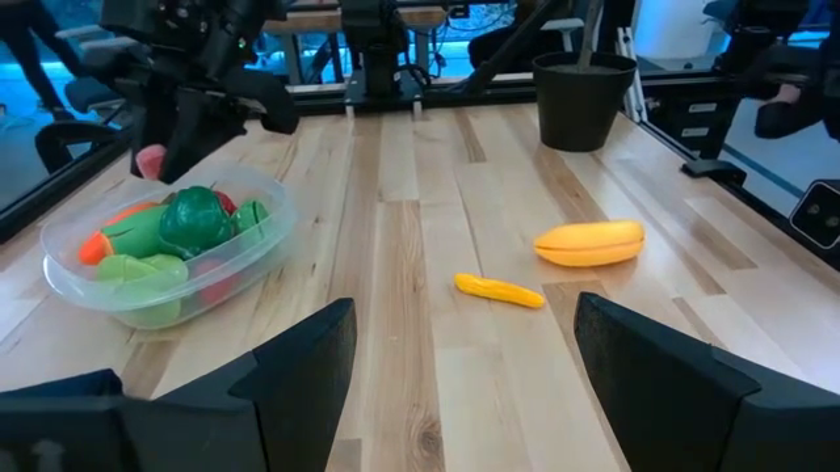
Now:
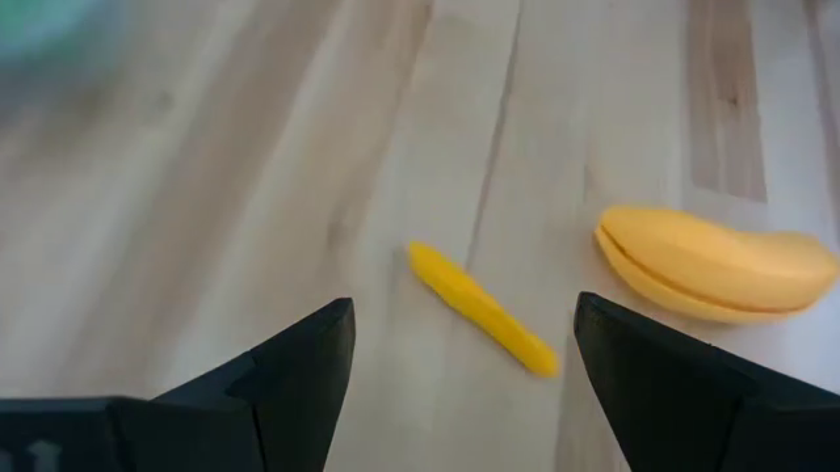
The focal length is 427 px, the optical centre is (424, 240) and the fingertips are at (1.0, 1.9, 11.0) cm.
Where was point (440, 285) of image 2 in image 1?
[476, 288]
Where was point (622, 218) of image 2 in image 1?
[545, 237]
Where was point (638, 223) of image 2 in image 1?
[550, 235]
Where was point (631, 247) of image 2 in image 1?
[556, 245]
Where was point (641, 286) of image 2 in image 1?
[568, 261]
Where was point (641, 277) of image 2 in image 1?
[563, 255]
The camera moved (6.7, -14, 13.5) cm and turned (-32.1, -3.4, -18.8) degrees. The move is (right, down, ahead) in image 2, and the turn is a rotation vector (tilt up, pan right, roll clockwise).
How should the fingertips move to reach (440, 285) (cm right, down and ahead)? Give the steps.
Same point in image 1: (476, 288)
Lens distortion: small
With the camera's turn undone = (476, 288) rotated by (32.1, 3.4, 18.8) degrees = (530, 60)
Parallax in y = 60 - 285 = -225 px
Pixels from centre = 60 - 240 = -180 px
Depth = (focal length * move down - pixels from centre * move ahead) / parallax = (427 * (-14) - (-180) * 13.5) / (-225) = (-5978 - (-2430)) / (-225) = -3548 / (-225) = 15.8 cm
Right of the camera = (x - centre x) * depth / focal length = (440 - 424) * 15.8 / 427 = 0.6 cm
Down from the camera = (y - centre y) * depth / focal length = (285 - 240) * 15.8 / 427 = 1.7 cm
Offset = (right, down, depth) - fingertips = (0.6, 1.7, 15.8) - (1.0, 1.9, 11.0) = (-0.4, -0.2, 4.8) cm
Between the fingers? no
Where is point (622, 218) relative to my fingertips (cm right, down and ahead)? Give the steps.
Same point in image 1: (545, 237)
Lens distortion: small
With the camera's turn undone = (545, 237) rotated by (32.1, 3.4, 18.8) degrees = (631, 26)
Parallax in y = 26 - 218 = -192 px
Pixels from centre = 26 - 240 = -214 px
Depth = (focal length * move down - pixels from centre * move ahead) / parallax = (427 * (-14) - (-214) * 13.5) / (-192) = (-5978 - (-2889)) / (-192) = -3089 / (-192) = 16.1 cm
Right of the camera = (x - centre x) * depth / focal length = (622 - 424) * 16.1 / 427 = 7.5 cm
Down from the camera = (y - centre y) * depth / focal length = (218 - 240) * 16.1 / 427 = -0.8 cm
Offset = (right, down, depth) - fingertips = (7.5, -0.8, 16.1) - (1.0, 1.9, 11.0) = (6.5, -2.7, 5.1) cm
Between the fingers? no
